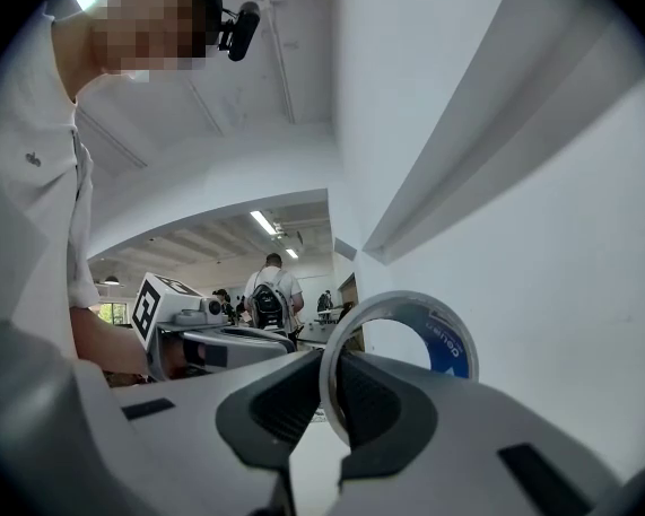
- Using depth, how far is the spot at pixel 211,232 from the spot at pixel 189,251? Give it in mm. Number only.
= 978
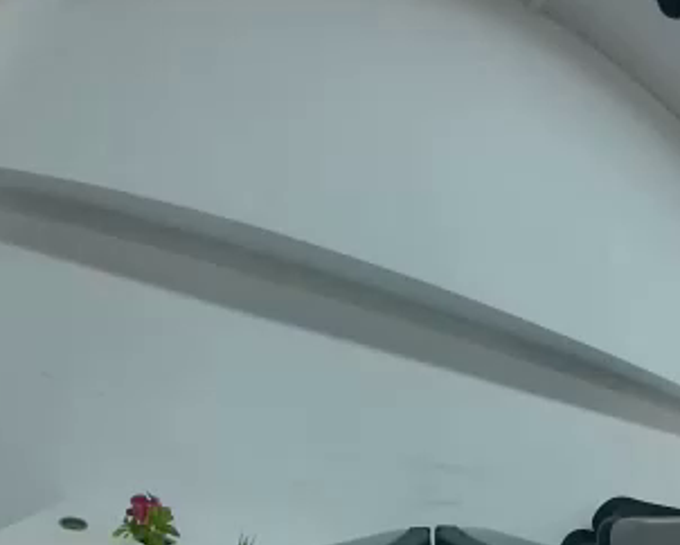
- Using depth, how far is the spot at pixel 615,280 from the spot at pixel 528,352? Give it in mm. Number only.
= 386
